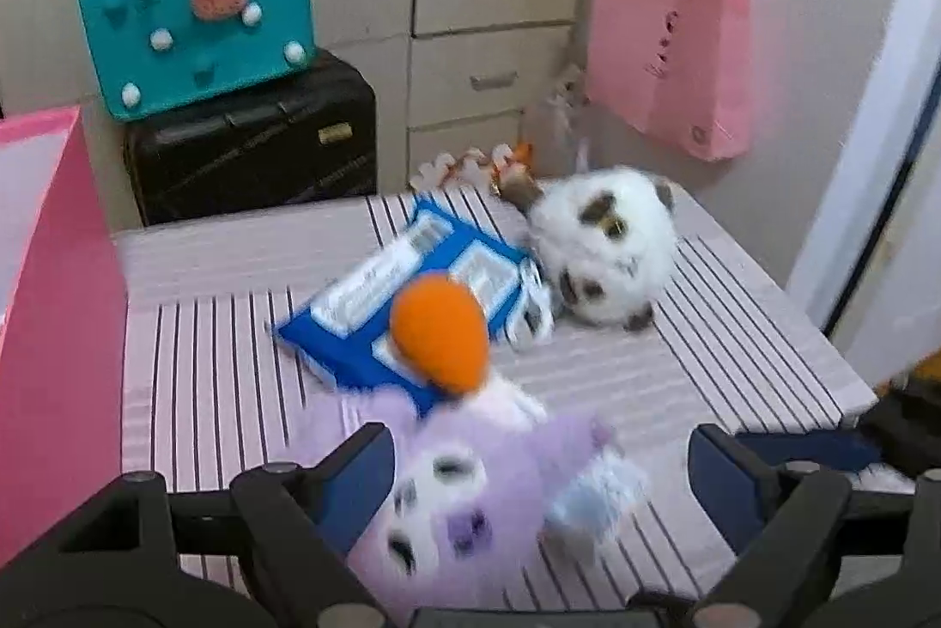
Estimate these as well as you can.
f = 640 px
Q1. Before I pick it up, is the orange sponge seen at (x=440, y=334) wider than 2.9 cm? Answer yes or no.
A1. Yes

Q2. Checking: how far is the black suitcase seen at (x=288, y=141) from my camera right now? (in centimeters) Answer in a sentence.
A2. Along the camera's viewing axis, the black suitcase seen at (x=288, y=141) is 76.7 cm out.

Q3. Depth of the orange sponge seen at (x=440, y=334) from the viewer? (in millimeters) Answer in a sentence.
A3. Along the camera's viewing axis, the orange sponge seen at (x=440, y=334) is 248 mm out.

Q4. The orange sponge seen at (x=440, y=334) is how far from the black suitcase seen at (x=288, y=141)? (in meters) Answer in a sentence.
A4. The vector from the black suitcase seen at (x=288, y=141) to the orange sponge seen at (x=440, y=334) has a length of 0.623 m.

